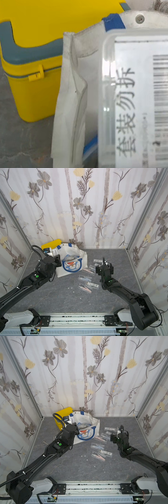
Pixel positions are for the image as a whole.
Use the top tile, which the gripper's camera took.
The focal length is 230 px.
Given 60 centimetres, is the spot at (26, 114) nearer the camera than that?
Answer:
yes
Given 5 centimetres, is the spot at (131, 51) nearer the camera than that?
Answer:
no
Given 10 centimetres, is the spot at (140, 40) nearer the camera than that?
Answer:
yes
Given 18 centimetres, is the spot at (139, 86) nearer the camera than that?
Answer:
yes
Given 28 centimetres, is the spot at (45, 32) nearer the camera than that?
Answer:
no
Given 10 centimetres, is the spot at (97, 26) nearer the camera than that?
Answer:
no
